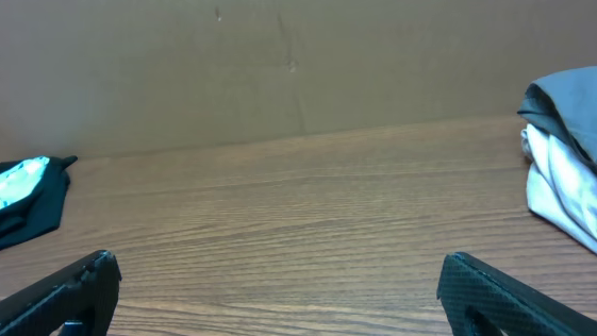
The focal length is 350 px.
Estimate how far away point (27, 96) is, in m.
0.724
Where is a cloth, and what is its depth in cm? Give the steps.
Pixel: (571, 197)
Endpoints: (556, 225), (592, 171)
Size in pixels = √((592 - 556)² + (225 - 171)²) = 65 px
True size ≈ 5.9 cm
Depth = focal length · true size / size in pixels = 350 · 5.9 / 65 = 31.8 cm
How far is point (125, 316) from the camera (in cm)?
34.1
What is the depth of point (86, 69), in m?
0.664
